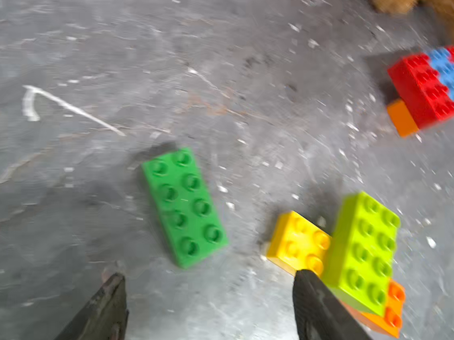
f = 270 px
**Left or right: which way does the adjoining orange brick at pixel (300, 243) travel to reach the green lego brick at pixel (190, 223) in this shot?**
left

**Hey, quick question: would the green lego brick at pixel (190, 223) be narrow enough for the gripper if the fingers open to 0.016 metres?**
no

